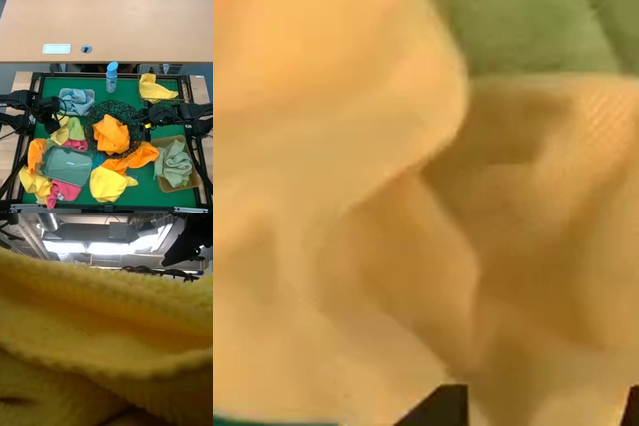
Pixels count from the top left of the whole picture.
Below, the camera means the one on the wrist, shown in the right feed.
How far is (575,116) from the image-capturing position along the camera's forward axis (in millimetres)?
167

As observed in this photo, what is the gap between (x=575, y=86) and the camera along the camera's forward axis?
0.168 metres

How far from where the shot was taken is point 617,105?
0.165 meters

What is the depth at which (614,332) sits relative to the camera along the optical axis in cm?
16.4

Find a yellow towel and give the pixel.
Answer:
(401, 237)

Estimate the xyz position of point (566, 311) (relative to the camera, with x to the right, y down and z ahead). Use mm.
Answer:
(32, 22, 168)

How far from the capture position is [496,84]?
0.176 meters

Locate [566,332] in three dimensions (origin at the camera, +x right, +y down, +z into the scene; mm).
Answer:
(32, 27, 166)

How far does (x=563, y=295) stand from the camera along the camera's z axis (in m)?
0.169

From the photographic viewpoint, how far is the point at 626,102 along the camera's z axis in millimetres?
165

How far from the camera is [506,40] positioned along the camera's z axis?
0.186m
